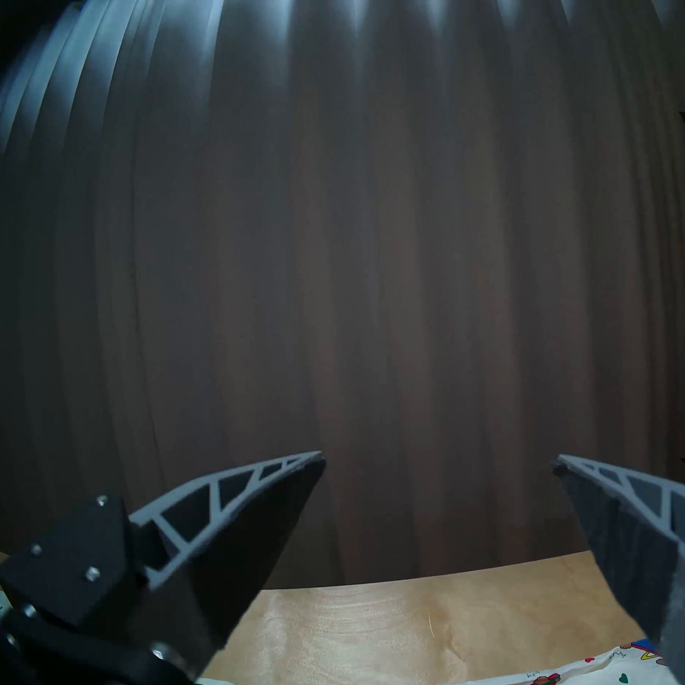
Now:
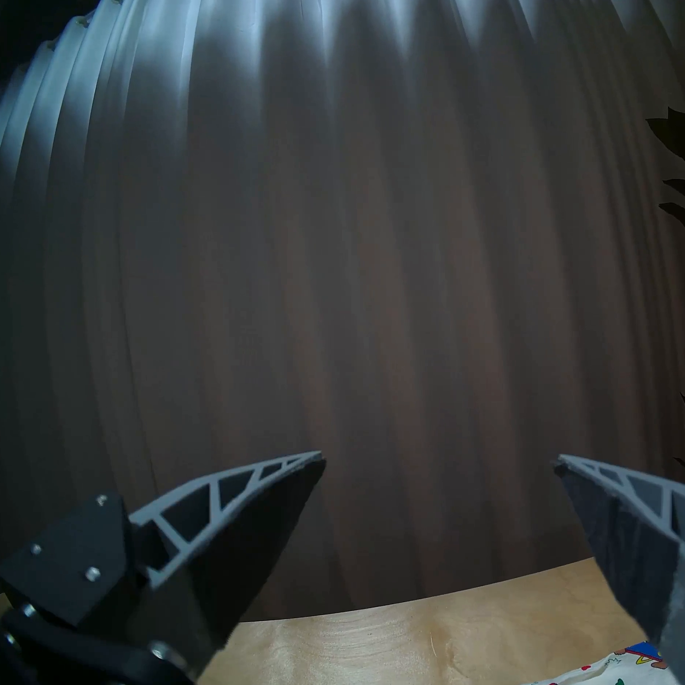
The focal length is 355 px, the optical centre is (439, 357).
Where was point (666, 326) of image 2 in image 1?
[682, 325]
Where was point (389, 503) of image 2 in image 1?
[390, 481]
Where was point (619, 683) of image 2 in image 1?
[622, 678]
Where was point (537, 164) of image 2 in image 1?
[565, 148]
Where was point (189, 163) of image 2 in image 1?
[210, 123]
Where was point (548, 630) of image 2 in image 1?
[549, 619]
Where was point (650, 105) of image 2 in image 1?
[684, 99]
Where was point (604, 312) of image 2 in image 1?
[621, 305]
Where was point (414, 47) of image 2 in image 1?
[448, 21]
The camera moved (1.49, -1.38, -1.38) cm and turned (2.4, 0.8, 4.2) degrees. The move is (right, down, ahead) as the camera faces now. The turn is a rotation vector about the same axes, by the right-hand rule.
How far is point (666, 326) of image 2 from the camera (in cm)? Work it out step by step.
In image 1: (682, 325)
Lens distortion: too large to triangulate
Estimated depth ≈ 98.3 cm
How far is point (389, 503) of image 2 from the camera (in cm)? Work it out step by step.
In image 1: (390, 481)
Lens distortion: small
Corrected for the turn = (390, 481) rotated by (-2.4, -0.8, -4.2) degrees = (394, 502)
Shift in x = 394 − 389 = 5 px, too small to triangulate
Estimated depth ≈ 93.9 cm
